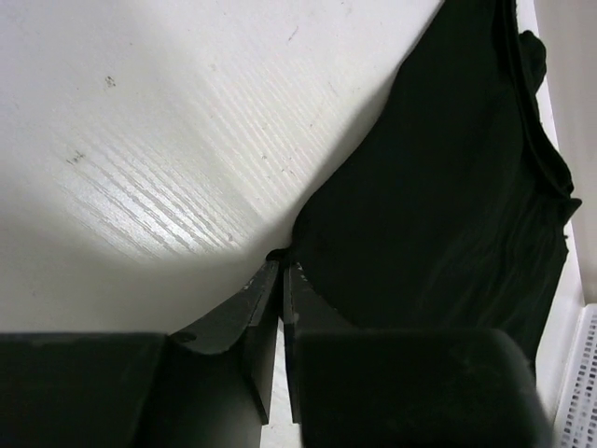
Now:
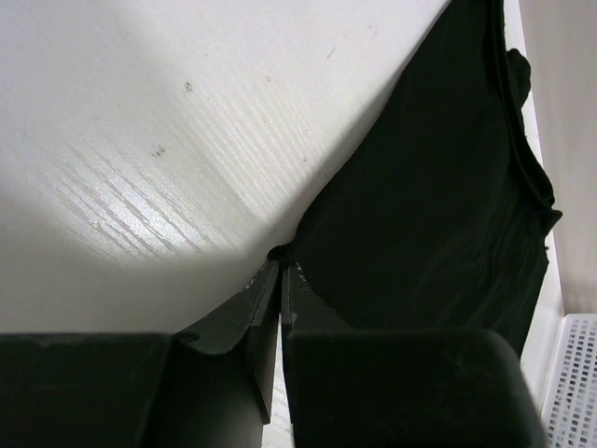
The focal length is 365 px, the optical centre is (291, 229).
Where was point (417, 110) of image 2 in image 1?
[407, 95]
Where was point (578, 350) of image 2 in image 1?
out of view
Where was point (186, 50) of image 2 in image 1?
[112, 39]
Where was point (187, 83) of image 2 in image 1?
[116, 78]
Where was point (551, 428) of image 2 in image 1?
[569, 423]
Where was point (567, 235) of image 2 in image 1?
[588, 222]
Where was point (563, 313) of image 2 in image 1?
[584, 302]
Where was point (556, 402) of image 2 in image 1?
[574, 396]
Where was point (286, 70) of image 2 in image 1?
[244, 57]
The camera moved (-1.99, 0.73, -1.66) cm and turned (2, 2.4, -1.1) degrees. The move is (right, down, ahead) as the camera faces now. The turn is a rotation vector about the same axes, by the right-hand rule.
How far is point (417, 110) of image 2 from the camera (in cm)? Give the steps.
Match in image 1: (407, 95)
Lens distortion: small
With the camera's turn undone = (407, 95) rotated by (-2, -2.4, 1.1) degrees = (391, 113)
Shift in x = 391 - 417 = -26 px
Pixels from centre = 391 - 291 = 100 px
Depth = (focal length · move right - pixels from centre · move ahead) / shift = (365 · (-1.99) - 100 · (-1.66)) / (-26) = (-726.35 - (-166)) / (-26) = -560.35 / (-26) = 21.6 cm
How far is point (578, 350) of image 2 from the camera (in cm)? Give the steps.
Match in image 1: out of view, so can't triangulate
Depth ≈ 62.6 cm
